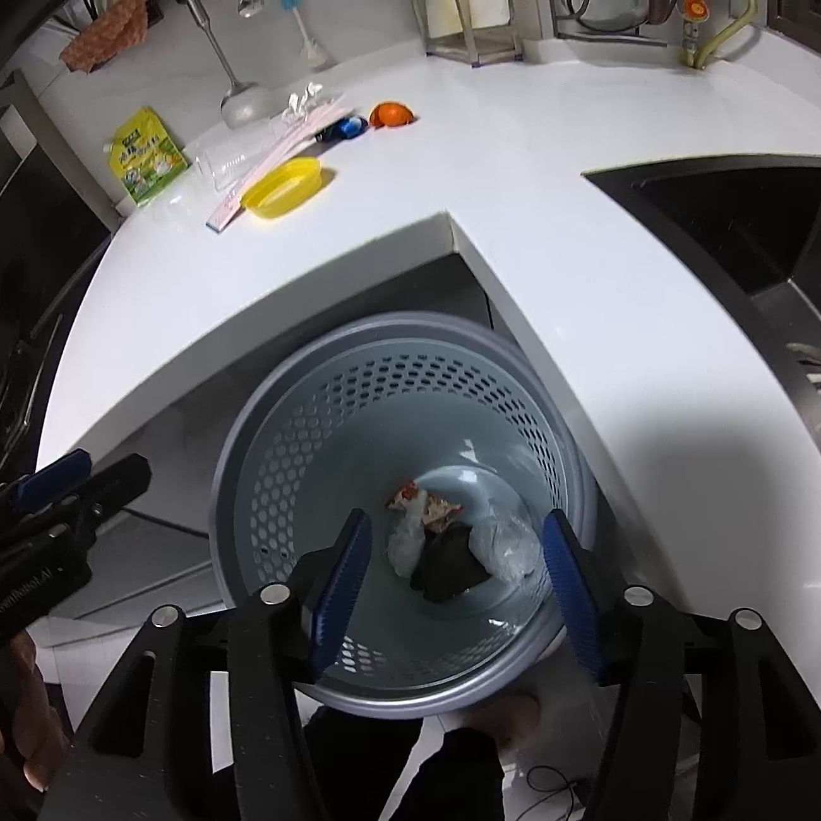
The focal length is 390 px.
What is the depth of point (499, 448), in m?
0.369
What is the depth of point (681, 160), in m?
0.205
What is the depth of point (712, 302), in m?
0.153
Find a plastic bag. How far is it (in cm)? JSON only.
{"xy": [505, 545], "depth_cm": 37.8}
